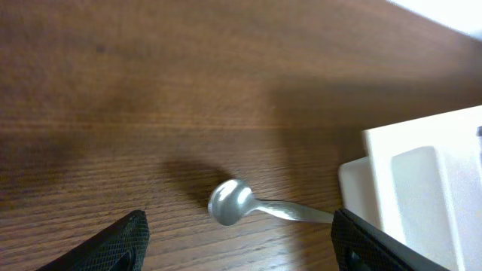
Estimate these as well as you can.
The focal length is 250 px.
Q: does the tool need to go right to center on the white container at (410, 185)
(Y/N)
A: Y
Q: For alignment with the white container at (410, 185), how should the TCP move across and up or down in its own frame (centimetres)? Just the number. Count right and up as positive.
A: [14, -5]
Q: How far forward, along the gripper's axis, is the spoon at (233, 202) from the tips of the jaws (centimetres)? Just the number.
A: 4
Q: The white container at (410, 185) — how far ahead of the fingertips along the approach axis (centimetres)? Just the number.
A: 9
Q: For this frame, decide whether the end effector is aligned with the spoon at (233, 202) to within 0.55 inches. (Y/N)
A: N
